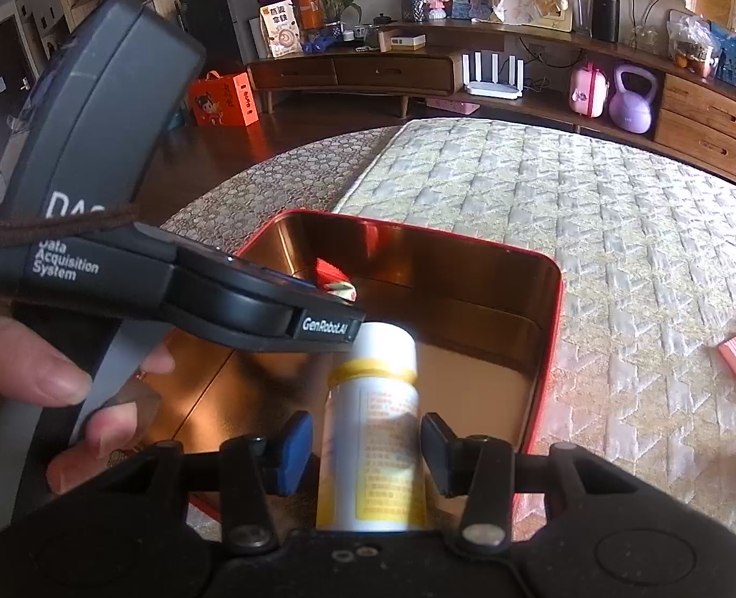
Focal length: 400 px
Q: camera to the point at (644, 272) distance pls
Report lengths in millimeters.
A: It's roughly 263 millimeters from the lens.
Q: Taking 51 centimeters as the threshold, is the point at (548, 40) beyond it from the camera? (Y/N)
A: Y
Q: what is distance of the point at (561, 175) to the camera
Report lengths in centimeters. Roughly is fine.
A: Looks like 37 centimeters.
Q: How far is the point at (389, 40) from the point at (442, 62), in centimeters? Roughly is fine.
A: Around 27 centimeters.
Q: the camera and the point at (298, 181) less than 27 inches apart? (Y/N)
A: Y
